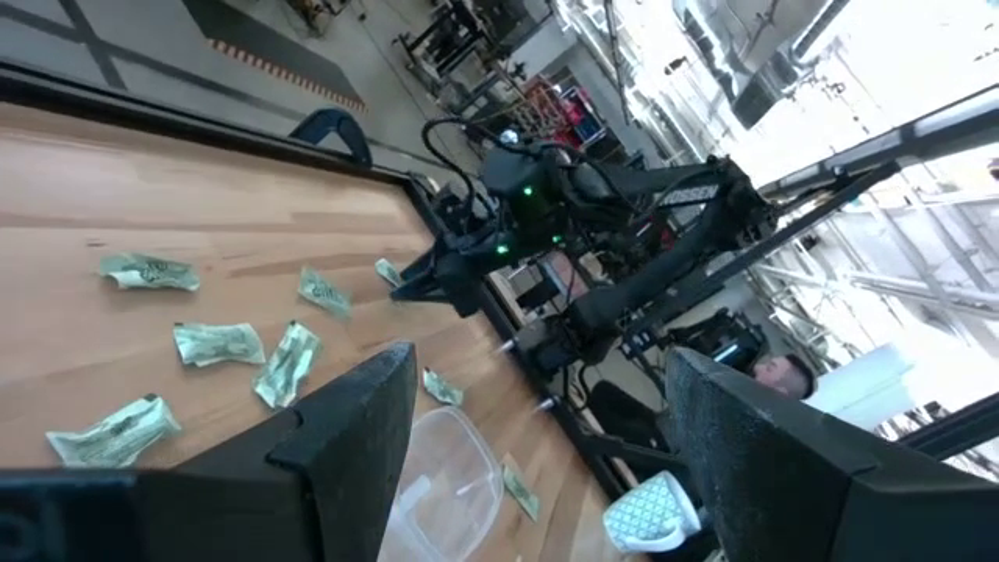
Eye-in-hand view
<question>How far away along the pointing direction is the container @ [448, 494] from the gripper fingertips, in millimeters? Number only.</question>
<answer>244</answer>
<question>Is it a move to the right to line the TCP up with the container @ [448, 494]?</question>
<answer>No.</answer>
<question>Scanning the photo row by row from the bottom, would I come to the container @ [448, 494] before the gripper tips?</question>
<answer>Yes.</answer>
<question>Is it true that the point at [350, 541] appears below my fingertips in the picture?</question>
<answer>Yes.</answer>
